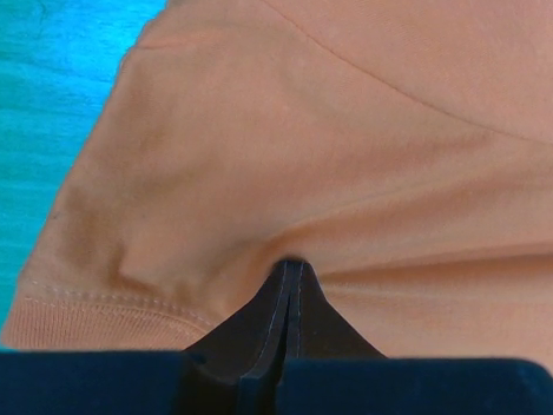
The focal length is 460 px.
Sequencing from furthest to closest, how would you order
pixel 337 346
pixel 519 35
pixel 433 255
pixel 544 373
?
pixel 433 255, pixel 519 35, pixel 337 346, pixel 544 373

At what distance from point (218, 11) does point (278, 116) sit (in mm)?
31

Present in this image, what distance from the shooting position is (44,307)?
0.152 metres

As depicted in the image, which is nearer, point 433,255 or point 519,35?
point 519,35

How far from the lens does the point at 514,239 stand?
0.450 feet

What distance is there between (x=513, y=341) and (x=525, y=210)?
5.2 cm

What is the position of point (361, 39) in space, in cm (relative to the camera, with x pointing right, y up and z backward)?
(2.3, 4.5, -12.3)

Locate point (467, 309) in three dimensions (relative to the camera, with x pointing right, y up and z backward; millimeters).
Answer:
(64, -34, -150)

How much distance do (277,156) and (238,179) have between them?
1.3 cm

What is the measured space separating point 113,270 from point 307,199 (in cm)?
6.5

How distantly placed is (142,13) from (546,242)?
13.6 cm

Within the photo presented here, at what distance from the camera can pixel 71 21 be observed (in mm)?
128

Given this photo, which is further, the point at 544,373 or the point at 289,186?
the point at 289,186

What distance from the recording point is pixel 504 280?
0.145 m

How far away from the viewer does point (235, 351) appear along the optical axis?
7.7 cm

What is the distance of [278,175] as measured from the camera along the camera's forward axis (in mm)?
131

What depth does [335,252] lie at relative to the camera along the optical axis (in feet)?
0.462

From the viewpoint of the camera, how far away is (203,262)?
0.479 feet

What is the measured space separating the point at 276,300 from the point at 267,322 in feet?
0.045

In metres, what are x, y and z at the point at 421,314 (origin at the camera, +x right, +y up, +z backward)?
(0.049, -0.036, -0.151)

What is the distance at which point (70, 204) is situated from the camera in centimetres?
14.2

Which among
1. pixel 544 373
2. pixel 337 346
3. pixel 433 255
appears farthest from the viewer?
pixel 433 255
